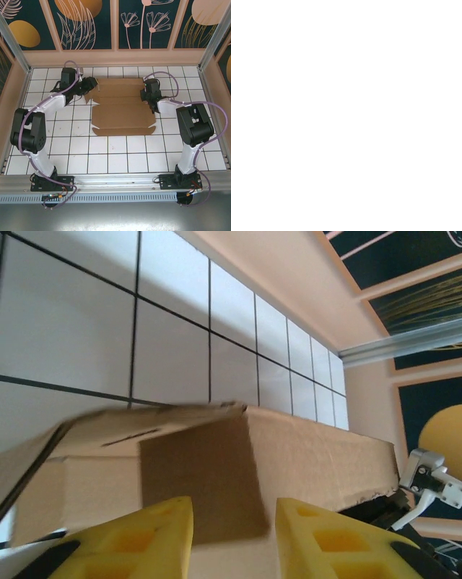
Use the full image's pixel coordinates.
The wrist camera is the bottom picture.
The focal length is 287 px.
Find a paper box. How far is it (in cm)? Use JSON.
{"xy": [317, 463], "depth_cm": 15.2}
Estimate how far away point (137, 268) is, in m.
0.272
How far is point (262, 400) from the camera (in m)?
0.412
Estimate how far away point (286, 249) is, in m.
0.402
